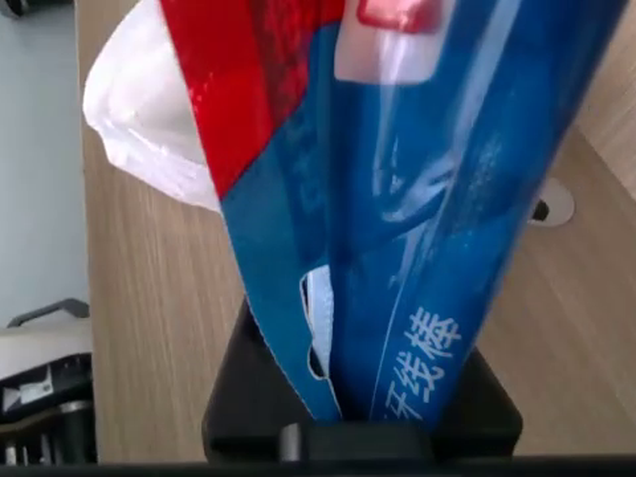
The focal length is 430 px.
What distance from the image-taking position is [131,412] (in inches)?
11.57

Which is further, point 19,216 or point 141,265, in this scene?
point 19,216

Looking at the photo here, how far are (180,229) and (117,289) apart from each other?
7.1 centimetres

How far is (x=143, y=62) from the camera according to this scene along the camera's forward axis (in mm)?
356

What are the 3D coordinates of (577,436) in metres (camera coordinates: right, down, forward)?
(0.177, 0.136, 0.308)

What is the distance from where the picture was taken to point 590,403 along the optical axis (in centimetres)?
32.0

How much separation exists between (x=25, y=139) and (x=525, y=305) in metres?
1.58

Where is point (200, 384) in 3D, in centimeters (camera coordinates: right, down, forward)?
(-8.4, 10.5, 30.6)

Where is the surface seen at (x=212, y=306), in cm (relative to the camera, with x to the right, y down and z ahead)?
(-8.3, 5.3, 33.4)

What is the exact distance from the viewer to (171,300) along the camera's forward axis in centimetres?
33.5

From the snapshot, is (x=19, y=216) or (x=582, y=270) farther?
(x=19, y=216)

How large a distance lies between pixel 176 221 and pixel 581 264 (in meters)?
0.34

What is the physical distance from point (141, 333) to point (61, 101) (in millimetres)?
1498

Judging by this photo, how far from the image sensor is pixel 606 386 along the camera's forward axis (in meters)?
0.33

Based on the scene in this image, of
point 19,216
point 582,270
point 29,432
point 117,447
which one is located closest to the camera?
point 117,447

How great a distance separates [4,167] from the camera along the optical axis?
4.339 ft

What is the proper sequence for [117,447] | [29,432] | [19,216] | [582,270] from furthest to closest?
1. [19,216]
2. [29,432]
3. [582,270]
4. [117,447]

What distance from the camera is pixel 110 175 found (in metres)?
0.39

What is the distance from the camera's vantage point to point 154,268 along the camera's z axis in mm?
347

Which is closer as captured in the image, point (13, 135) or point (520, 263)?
point (520, 263)

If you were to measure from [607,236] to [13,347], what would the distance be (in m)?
1.05

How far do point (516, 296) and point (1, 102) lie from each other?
1.76m

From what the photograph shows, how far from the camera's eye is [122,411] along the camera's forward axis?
0.964ft
